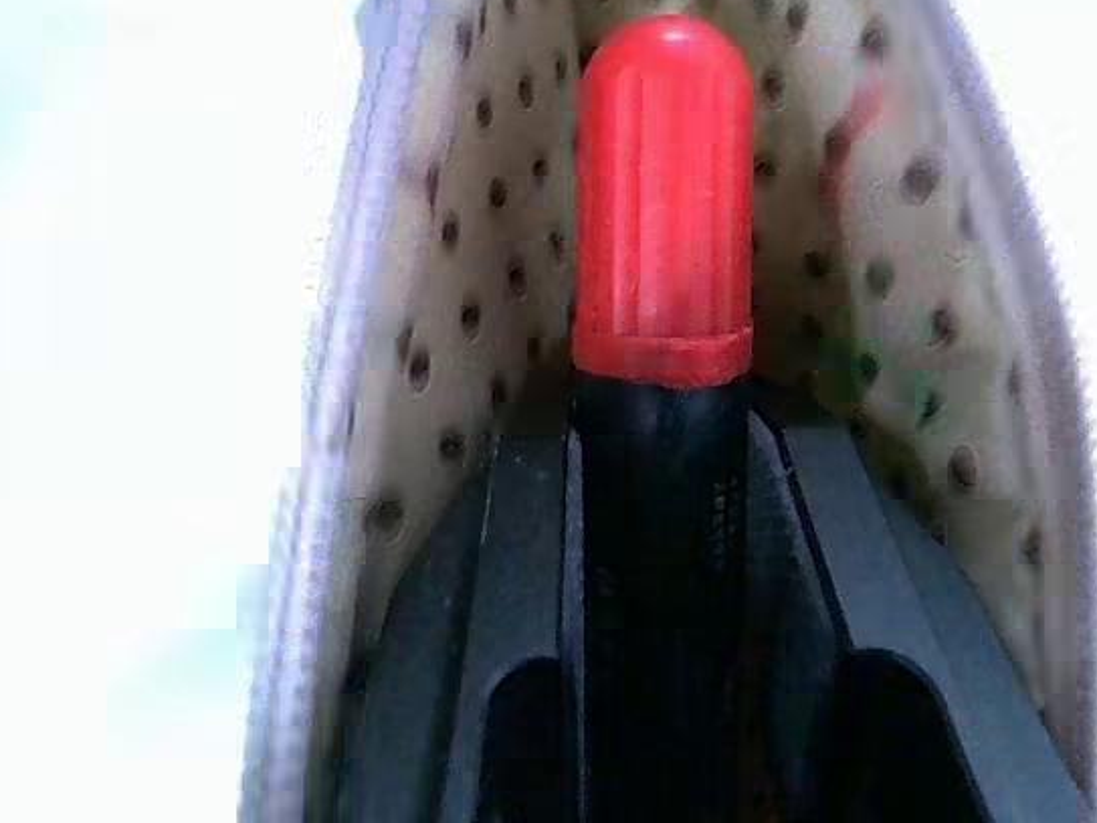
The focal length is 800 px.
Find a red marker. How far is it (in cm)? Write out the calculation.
Pixel: (661, 207)
Endpoints: (573, 418), (745, 420)
Span in pixels = √((745 − 573)² + (420 − 418)²) = 172 px
Actual span ≈ 1.7 cm
Depth = focal length × actual span / span in pixels = 800 × 1.7 / 172 = 7.9 cm
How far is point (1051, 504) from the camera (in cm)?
7.0
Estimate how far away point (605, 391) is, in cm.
7.8
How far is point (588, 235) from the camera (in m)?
0.080
